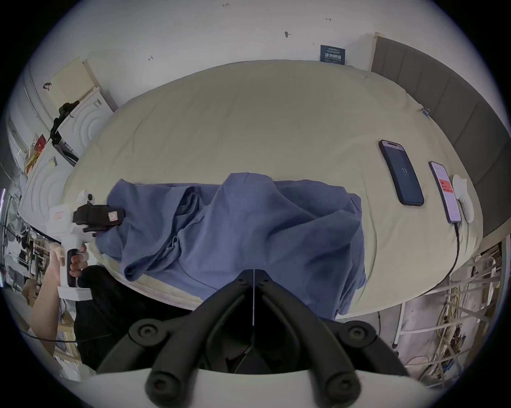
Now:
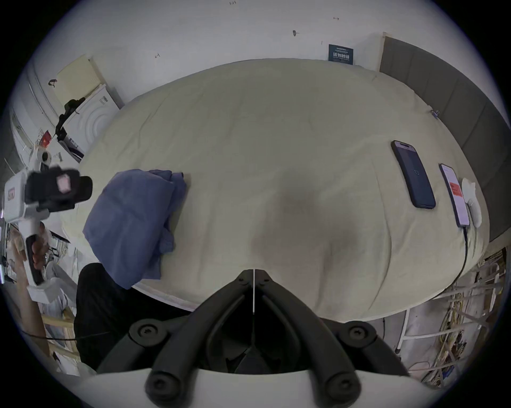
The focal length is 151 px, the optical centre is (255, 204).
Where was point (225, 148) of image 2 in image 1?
[216, 152]
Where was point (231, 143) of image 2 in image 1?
[221, 147]
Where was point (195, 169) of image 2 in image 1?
[188, 172]
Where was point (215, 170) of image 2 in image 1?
[206, 174]
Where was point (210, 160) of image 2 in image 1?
[202, 163]
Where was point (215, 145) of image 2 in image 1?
[206, 149]
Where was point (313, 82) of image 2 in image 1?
[303, 83]
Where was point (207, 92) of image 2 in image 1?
[199, 95]
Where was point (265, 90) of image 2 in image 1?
[255, 93]
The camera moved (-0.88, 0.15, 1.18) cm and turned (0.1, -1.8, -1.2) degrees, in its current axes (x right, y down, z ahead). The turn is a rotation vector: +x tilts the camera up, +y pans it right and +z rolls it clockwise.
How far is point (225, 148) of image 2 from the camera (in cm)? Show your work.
Same point in image 1: (216, 152)
Lens distortion: small
Corrected for the turn = (216, 152) rotated by (-0.1, 1.8, 1.2) degrees = (222, 152)
Parallax in y = 152 - 148 = 4 px, too small to triangulate
Estimated depth ≈ 25.7 cm
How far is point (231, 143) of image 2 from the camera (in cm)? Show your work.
Same point in image 1: (221, 147)
Lens distortion: small
Corrected for the turn = (221, 147) rotated by (-0.1, 1.8, 1.2) degrees = (227, 147)
Parallax in x = 227 - 231 = -4 px, too small to triangulate
Estimated depth ≈ 26.1 cm
